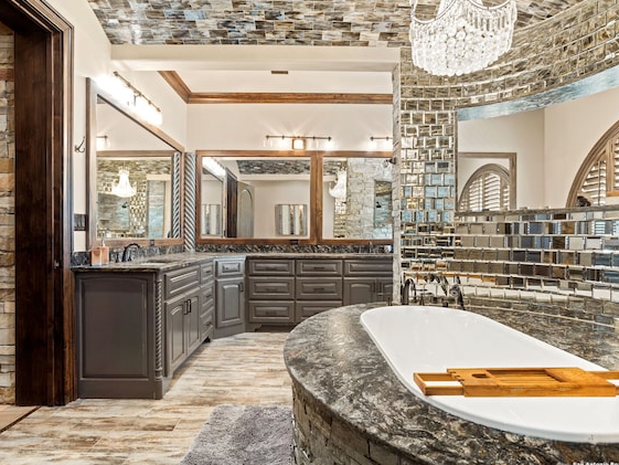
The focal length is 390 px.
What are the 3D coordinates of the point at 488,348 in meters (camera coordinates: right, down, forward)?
(0.83, 0.53, 1.78)

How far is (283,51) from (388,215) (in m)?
2.52

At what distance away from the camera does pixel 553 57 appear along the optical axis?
217 cm

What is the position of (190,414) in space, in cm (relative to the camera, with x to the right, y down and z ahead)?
(-76, 116, 248)

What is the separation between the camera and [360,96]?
5003 mm

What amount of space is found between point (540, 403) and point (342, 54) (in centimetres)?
302

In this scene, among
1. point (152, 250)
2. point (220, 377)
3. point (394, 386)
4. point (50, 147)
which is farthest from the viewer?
point (152, 250)

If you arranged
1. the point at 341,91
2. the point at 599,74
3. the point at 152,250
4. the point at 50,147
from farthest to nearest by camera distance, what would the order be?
the point at 341,91 → the point at 152,250 → the point at 50,147 → the point at 599,74

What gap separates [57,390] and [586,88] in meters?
3.67

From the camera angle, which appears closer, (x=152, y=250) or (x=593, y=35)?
(x=593, y=35)

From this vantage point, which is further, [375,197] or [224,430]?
[375,197]

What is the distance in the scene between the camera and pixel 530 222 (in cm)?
214

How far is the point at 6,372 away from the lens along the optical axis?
260cm

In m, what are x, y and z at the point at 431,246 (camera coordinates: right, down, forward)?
(0.94, 0.11, 2.96)

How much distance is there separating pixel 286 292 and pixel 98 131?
2.52m

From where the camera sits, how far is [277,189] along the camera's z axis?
5076mm

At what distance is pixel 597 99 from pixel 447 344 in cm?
151

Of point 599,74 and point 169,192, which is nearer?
point 599,74

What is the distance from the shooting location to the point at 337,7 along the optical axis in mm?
2900

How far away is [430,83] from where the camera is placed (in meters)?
2.81

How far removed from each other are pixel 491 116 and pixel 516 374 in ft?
5.95

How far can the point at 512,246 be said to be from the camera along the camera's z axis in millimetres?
2229

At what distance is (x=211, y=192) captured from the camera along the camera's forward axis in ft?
16.6
